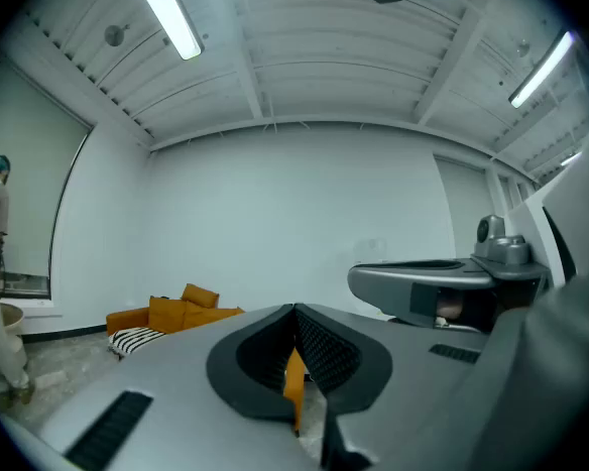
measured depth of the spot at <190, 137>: 1.62 m.
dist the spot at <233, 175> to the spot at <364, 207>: 1.43 m.
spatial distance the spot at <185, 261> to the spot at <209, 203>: 0.68 m.
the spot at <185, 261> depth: 1.38 m.
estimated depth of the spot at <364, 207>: 1.40 m.
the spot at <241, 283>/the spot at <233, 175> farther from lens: The spot at <233, 175>.
